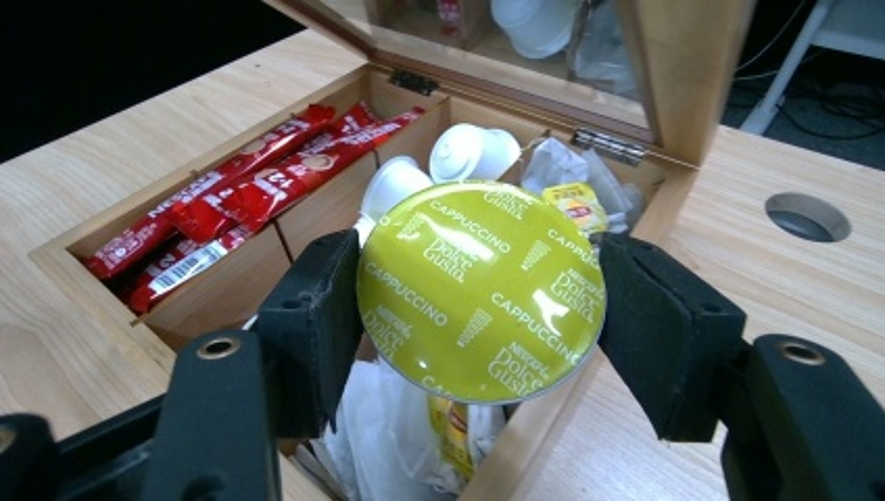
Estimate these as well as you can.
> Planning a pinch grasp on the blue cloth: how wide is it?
No blue cloth in this image
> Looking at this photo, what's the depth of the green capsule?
83 millimeters
